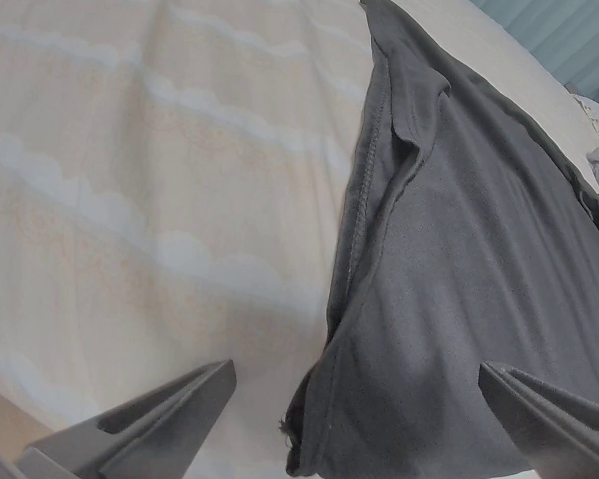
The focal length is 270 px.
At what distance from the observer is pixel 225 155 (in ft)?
0.409

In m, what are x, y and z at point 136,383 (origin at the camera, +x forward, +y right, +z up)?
(0.084, -0.061, -0.051)

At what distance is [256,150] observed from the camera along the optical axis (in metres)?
0.130

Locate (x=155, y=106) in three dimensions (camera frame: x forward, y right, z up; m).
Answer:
(0.123, -0.076, 0.067)

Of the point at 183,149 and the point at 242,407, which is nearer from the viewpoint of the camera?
the point at 242,407

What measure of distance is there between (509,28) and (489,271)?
66.39 inches

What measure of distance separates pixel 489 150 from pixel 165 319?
0.858 feet

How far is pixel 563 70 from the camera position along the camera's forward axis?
0.894 metres

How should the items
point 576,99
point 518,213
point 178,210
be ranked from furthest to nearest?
1. point 576,99
2. point 518,213
3. point 178,210

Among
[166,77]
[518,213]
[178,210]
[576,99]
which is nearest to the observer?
[178,210]

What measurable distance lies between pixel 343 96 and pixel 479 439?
0.221m

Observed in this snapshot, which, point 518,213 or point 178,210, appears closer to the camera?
point 178,210

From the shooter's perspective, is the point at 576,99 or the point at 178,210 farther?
the point at 576,99

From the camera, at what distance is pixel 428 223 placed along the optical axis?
0.443 ft

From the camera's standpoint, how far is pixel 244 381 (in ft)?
0.305

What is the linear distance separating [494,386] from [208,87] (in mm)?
192

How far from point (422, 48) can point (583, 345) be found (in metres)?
0.337

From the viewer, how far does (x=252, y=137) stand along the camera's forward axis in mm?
132

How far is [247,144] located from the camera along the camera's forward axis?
13.0 centimetres

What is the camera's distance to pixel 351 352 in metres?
0.105

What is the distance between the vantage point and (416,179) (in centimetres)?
14.5

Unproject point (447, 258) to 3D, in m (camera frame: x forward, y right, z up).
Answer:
(0.130, 0.080, -0.010)

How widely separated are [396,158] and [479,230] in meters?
0.074
